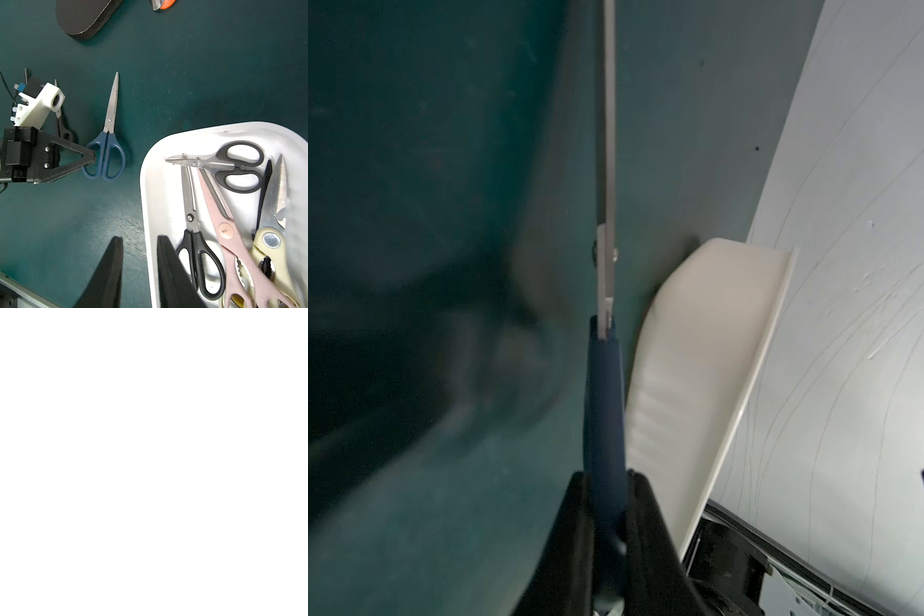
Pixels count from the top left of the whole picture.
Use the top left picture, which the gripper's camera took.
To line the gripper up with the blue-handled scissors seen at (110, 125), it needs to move 4 centimeters left.
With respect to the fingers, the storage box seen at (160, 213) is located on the right.
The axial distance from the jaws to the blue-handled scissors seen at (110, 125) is 21 centimeters.
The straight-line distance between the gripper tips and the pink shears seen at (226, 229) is 16 centimeters.
